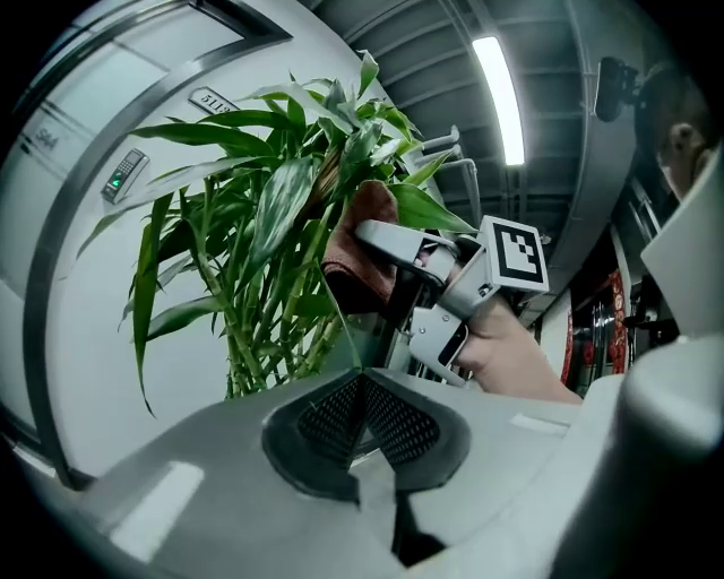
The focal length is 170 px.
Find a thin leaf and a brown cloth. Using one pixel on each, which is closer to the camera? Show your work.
Thin leaf: at (423, 173), depth ≈ 26.0 cm
Brown cloth: at (360, 281), depth ≈ 16.4 cm
Depths: 16.4 < 26.0
Closer: brown cloth
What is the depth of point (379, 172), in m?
0.256
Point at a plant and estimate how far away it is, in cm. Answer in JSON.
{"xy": [257, 227], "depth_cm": 12.9}
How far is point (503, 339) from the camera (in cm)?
11.7
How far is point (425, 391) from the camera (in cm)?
6.2
